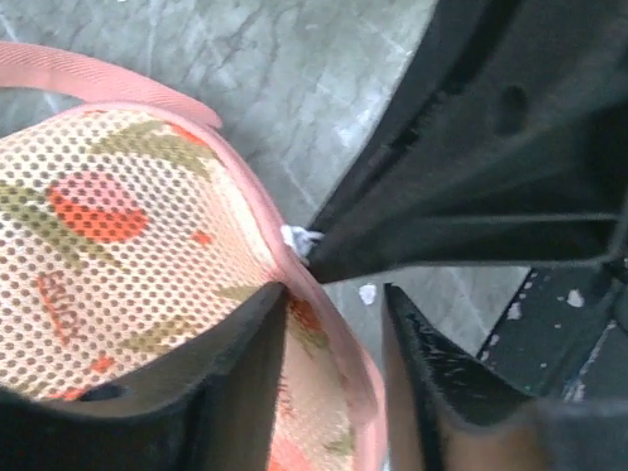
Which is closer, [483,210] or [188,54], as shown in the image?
[483,210]

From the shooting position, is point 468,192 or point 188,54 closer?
point 468,192

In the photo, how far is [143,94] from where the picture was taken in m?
0.248

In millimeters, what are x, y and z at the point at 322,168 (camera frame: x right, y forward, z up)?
(5, 275, 34)

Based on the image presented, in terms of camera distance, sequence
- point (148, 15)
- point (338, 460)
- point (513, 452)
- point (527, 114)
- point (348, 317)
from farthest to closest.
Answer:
point (348, 317)
point (148, 15)
point (338, 460)
point (527, 114)
point (513, 452)

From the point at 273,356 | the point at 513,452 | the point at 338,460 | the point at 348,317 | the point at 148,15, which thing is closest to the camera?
the point at 513,452

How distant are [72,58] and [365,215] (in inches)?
7.02

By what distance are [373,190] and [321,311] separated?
3.5 cm

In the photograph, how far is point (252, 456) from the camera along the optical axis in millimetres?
98

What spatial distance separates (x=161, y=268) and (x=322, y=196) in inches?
4.80

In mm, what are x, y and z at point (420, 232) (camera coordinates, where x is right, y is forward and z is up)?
(27, 135, 1)

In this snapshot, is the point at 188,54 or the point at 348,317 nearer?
the point at 188,54

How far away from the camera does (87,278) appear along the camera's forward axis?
164 millimetres

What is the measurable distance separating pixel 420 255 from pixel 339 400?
44 mm

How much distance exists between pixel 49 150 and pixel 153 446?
0.429 feet

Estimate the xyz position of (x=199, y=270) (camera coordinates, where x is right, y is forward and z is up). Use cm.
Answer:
(-3.4, 16.8, -1.1)

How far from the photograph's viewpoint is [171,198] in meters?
0.162

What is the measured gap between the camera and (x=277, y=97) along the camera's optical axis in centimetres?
26.9

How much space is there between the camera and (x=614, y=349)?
31.7 cm

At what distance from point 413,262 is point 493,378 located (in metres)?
0.066

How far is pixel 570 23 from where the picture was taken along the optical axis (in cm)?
7.6

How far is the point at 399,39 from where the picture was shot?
284 millimetres

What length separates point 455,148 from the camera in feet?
0.343
